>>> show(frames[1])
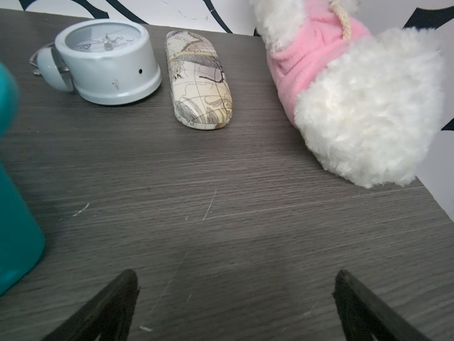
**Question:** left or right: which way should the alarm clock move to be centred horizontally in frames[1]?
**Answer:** right

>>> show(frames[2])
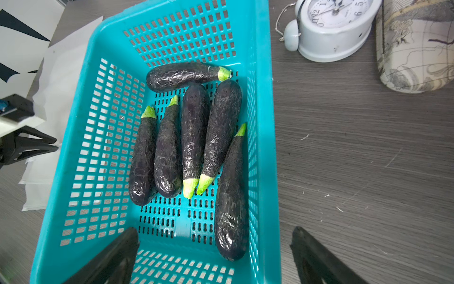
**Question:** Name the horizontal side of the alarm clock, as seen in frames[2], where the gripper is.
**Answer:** left

